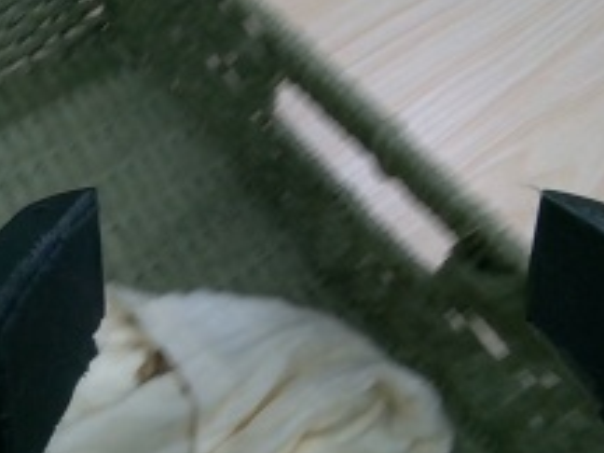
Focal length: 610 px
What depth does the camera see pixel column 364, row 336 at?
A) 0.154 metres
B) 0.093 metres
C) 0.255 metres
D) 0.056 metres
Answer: C)
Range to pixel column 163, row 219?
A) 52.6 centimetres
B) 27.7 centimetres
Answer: B)
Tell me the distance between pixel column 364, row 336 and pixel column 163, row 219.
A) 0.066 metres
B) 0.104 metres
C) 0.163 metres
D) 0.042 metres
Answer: B)
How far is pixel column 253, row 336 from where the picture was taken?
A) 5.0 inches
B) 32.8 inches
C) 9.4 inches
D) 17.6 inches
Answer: C)
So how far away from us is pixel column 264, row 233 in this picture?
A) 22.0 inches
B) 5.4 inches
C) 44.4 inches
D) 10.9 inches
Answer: D)
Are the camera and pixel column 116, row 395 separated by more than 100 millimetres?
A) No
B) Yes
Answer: B)
